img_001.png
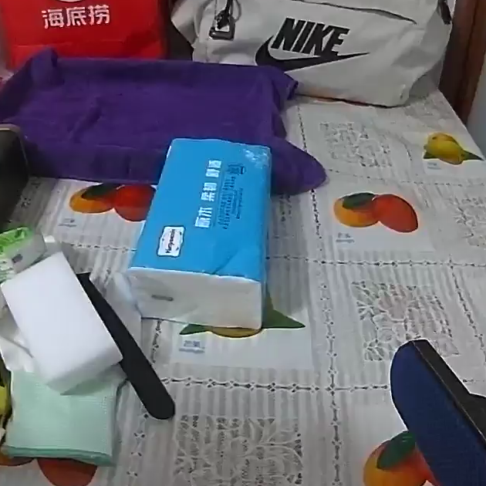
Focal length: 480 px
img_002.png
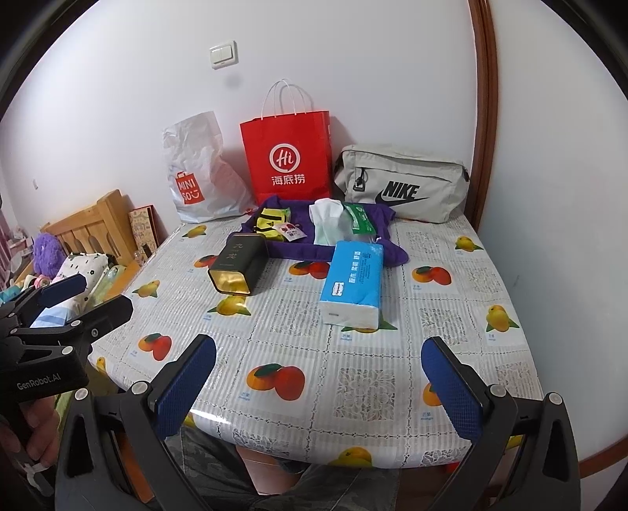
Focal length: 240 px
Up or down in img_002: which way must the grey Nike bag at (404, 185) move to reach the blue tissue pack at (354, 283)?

Down.

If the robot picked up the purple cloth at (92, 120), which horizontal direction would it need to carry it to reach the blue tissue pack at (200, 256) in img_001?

Right.

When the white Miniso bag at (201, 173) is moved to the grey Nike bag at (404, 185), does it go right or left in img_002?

Right.

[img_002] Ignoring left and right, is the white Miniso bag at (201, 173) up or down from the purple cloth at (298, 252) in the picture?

Up.

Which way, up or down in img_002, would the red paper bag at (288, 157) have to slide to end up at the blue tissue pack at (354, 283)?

Down.

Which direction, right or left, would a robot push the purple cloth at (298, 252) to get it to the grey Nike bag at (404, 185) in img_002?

Right.

